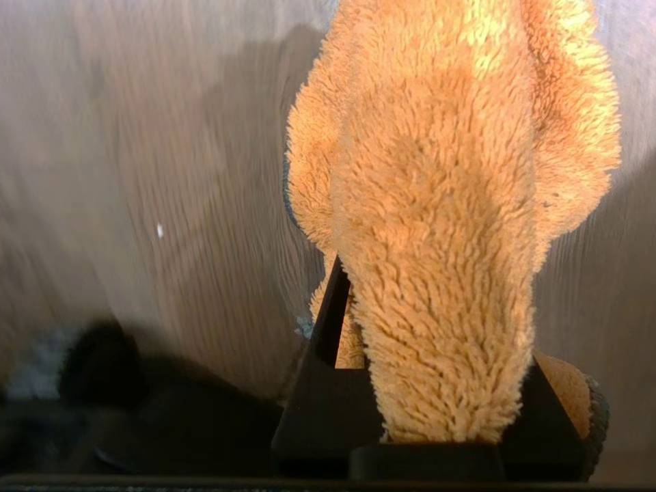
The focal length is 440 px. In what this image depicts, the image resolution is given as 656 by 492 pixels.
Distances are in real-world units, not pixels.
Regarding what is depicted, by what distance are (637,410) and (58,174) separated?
770 millimetres

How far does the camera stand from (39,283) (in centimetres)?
54.5

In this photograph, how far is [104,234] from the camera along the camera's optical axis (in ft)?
1.682

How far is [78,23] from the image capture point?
428mm

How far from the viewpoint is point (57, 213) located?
50.7cm

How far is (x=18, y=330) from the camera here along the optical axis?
57.4cm

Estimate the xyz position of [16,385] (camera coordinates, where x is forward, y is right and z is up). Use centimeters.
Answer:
(44.8, -29.8, -13.4)

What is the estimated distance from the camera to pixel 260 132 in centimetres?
45.3

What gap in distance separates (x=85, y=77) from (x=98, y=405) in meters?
0.329

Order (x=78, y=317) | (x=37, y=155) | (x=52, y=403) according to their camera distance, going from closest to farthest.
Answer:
(x=52, y=403) → (x=37, y=155) → (x=78, y=317)

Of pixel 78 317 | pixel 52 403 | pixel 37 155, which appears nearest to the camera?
pixel 52 403

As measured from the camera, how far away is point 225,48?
42.5 cm

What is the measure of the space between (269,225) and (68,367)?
24.4 cm

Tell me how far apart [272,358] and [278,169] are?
24.3 cm

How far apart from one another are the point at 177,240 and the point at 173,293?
6.9cm

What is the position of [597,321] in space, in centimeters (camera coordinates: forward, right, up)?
(51.7, 33.5, -9.3)

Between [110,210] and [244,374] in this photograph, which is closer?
[110,210]

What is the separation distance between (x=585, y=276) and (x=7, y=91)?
2.122ft

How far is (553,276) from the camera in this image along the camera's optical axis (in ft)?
1.633

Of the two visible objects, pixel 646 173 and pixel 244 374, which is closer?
pixel 646 173

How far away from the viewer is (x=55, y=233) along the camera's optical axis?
1.694 ft

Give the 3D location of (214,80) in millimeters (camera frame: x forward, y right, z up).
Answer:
(438, -110, 161)

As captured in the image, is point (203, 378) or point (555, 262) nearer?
point (555, 262)
